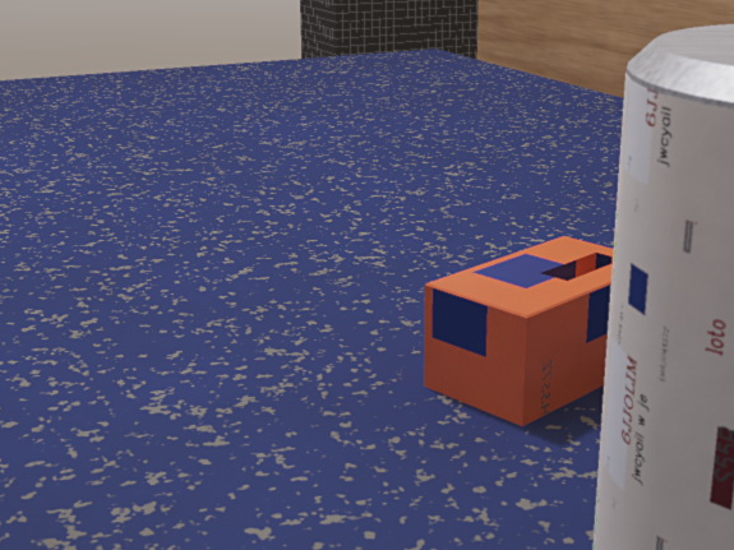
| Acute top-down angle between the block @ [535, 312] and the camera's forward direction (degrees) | 46 degrees |
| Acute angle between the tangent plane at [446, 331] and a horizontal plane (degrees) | 90 degrees |
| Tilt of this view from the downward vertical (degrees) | 71 degrees |
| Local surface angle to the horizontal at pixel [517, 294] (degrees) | 0 degrees |
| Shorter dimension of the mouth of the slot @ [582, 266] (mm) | 10 mm |
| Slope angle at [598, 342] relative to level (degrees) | 90 degrees |
